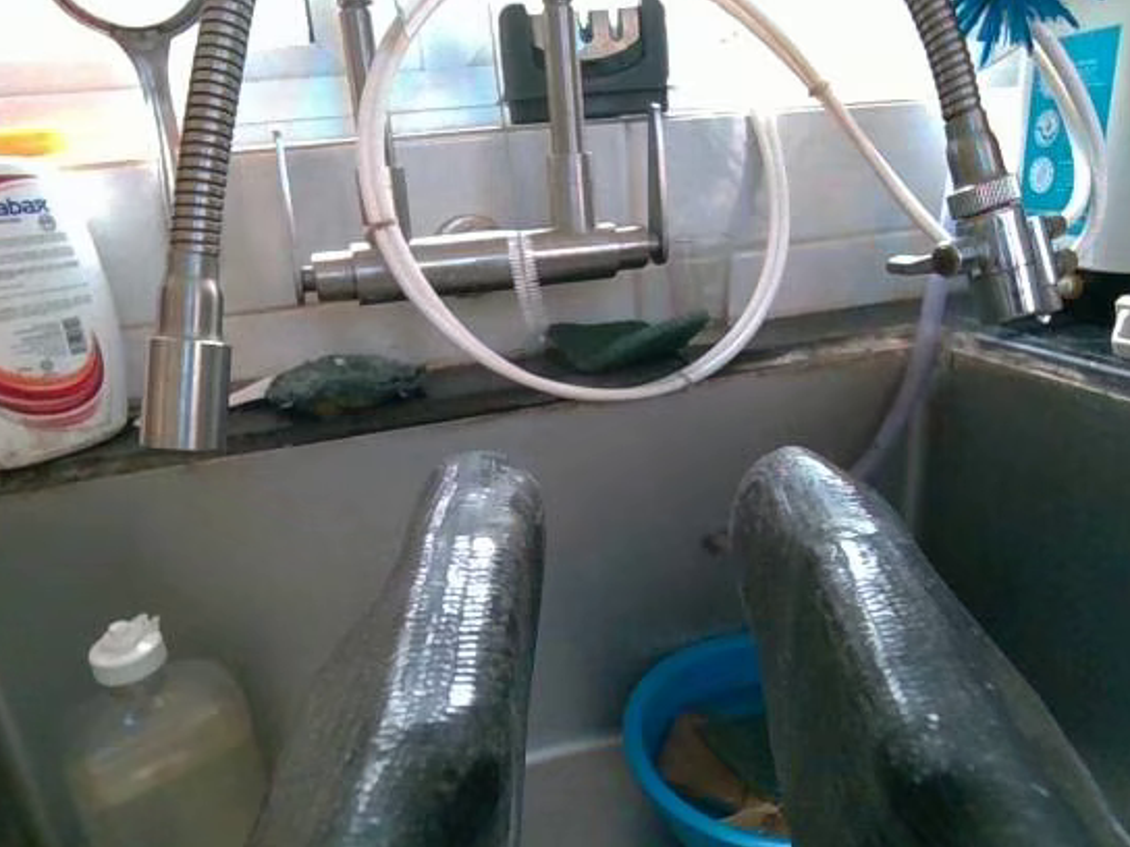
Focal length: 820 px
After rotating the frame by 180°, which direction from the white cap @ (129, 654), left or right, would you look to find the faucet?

left

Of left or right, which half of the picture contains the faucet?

right

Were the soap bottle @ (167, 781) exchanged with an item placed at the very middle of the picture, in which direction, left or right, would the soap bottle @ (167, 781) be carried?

right

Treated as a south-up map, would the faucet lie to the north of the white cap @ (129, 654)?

no

